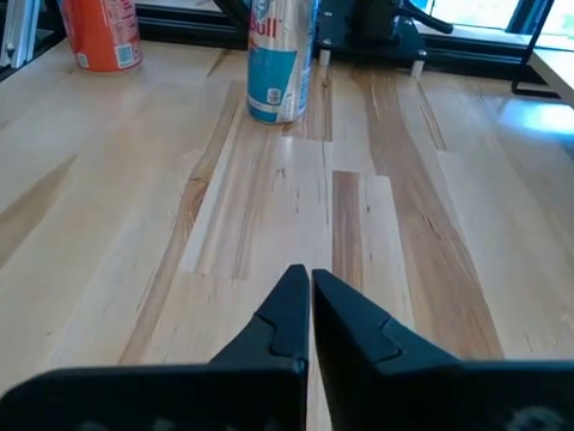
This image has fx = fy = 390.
### Depth check: which is nearer the camera, the spot at x=361, y=181 or the spot at x=304, y=238? Answer in a sentence.
Between the spot at x=361, y=181 and the spot at x=304, y=238, the one that comes first in depth is the spot at x=304, y=238.

### Quick one: depth of the spot at x=257, y=214? Answer in a sentence.
In this image, the depth of the spot at x=257, y=214 is roughly 0.257 meters.

### In the actual world, the spot at x=449, y=150 is how far from the spot at x=336, y=352? Answer in a sentence.
The estimated distance from the spot at x=336, y=352 to the spot at x=449, y=150 is 0.302 meters.

